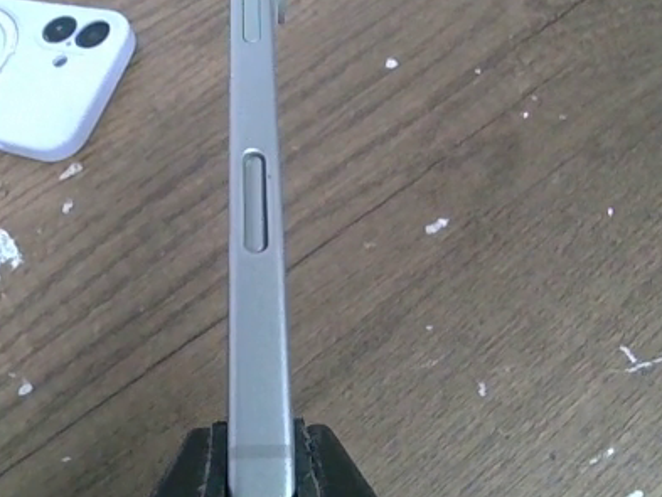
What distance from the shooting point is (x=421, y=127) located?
0.266m

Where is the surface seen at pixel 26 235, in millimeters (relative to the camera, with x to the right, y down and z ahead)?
(-121, -5, 251)

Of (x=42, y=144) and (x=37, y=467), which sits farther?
(x=42, y=144)

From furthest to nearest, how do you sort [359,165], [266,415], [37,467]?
[359,165] → [37,467] → [266,415]

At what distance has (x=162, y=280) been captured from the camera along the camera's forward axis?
0.241 meters

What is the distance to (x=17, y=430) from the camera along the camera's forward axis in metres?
0.219

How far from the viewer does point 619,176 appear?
253mm

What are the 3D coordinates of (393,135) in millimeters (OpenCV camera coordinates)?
(24, -45, 265)

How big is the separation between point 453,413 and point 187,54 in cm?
18.6

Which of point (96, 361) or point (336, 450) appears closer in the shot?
point (336, 450)

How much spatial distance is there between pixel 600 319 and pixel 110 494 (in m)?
0.172

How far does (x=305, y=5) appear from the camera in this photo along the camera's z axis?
0.972 feet

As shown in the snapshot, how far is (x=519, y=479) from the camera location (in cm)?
21.0

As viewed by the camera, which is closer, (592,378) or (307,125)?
(592,378)

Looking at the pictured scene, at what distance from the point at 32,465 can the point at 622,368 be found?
7.74 inches

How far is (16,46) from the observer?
277 millimetres

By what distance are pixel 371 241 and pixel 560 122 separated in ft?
0.293

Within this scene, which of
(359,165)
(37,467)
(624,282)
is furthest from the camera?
(359,165)

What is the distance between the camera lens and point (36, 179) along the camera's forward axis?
262 millimetres

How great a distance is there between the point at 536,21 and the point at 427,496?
0.648 ft

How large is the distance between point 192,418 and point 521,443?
105 millimetres

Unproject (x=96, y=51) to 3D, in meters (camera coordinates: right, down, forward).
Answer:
(-0.101, -0.085, 0.272)

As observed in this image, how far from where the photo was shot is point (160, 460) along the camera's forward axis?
8.43 inches
